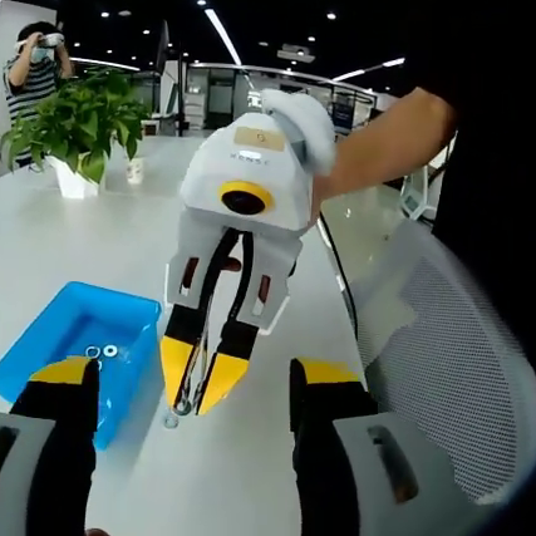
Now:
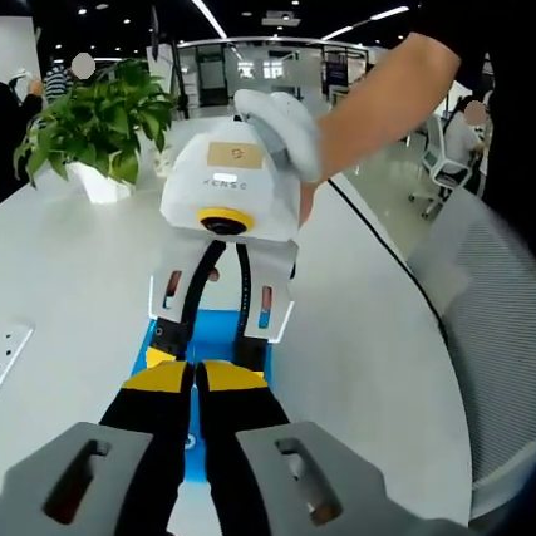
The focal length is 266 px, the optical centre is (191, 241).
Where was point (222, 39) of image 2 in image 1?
[236, 65]
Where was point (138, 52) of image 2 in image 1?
[153, 64]
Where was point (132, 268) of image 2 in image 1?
[74, 254]
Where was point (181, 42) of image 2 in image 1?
[196, 61]
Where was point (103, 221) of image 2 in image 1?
[69, 214]
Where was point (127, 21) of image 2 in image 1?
[146, 32]
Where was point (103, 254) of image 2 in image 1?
[55, 239]
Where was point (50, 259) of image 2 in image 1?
[12, 236]
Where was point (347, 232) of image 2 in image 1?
hidden
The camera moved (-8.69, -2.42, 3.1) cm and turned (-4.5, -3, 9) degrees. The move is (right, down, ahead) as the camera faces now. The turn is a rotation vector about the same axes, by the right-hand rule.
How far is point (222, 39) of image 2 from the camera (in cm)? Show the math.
In image 1: (236, 65)
Lens distortion: too large to triangulate
Depth by eye ≈ 459.8 cm
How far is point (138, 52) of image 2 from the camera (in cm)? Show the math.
In image 1: (153, 64)
Lens distortion: too large to triangulate
Depth by eye ≈ 435.9 cm
